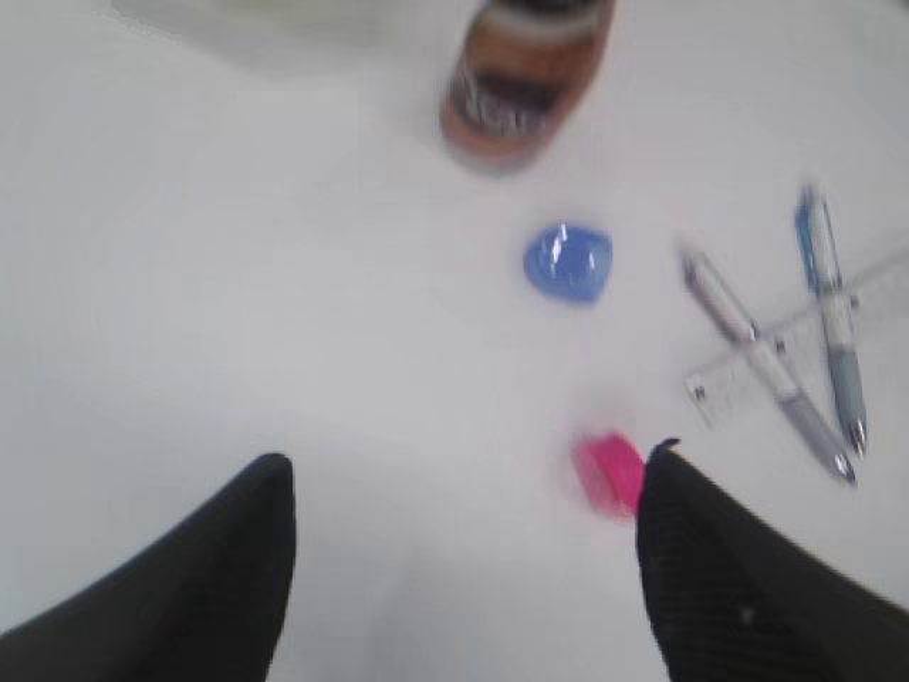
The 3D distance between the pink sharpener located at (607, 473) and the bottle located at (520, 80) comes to 161 millimeters.
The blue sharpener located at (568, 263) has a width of 41 millimeters.
